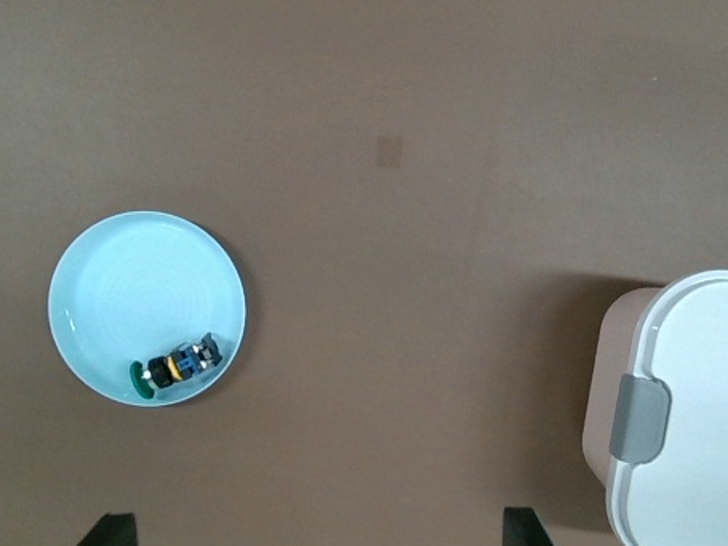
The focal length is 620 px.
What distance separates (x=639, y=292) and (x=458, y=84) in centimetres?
25.7

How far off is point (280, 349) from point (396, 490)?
18.1 cm

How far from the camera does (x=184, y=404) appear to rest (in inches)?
23.70

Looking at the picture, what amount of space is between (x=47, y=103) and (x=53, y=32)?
6.5 centimetres

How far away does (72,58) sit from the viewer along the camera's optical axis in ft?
1.915

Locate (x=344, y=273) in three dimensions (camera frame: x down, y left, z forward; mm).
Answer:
(0, 19, 599)

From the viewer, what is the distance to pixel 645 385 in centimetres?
45.9

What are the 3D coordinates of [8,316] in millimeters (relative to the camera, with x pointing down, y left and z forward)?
(42, 344, 595)

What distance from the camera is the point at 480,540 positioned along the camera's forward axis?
615mm

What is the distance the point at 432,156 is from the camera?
59.5cm

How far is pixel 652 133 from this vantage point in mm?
598

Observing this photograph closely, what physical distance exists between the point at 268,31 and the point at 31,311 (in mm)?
351

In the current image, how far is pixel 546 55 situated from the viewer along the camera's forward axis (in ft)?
1.943

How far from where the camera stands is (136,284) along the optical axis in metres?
0.593

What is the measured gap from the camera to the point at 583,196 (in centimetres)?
60.0

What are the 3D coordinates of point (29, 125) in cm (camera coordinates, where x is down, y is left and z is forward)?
(-13.9, 31.7, 58.6)

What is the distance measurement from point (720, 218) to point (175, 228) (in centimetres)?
52.8

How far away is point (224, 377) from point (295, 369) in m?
0.069
